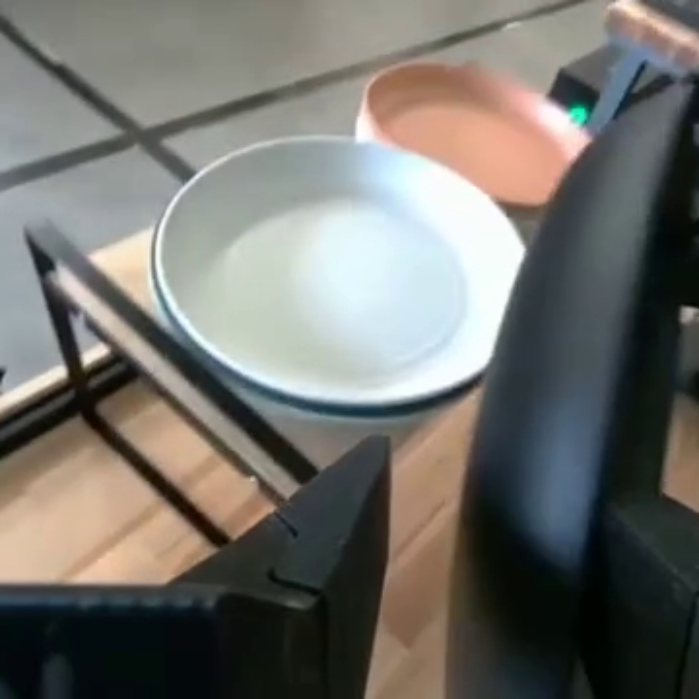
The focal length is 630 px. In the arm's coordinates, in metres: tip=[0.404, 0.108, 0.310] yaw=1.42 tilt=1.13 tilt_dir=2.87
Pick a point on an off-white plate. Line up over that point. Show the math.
Off-white plate: at (332, 265)
Going straight down, the gripper lands at: (475, 463)
Error right in the picture ≈ -0.024 m
Error up in the picture ≈ 0.226 m
Picture right, in the arm's axes = (cos(yaw), sin(yaw)) = (cos(1.42), sin(1.42)) = (0.150, 0.989)
Picture up, in the arm's axes = (-sin(yaw), cos(yaw)) = (-0.989, 0.150)
Move = error right * picture right + error up * picture up = -0.024 * (0.150, 0.989) + 0.226 * (-0.989, 0.150) = (-0.227, 0.010) m
Target = tip + move = (0.404, 0.108) + (-0.227, 0.010) = (0.177, 0.118) m
Length of the move = sqrt((-0.227)^2 + 0.010^2) = 0.227 m
Already lined up (within 0.02 m)? 0.227 >= 0.02, so no
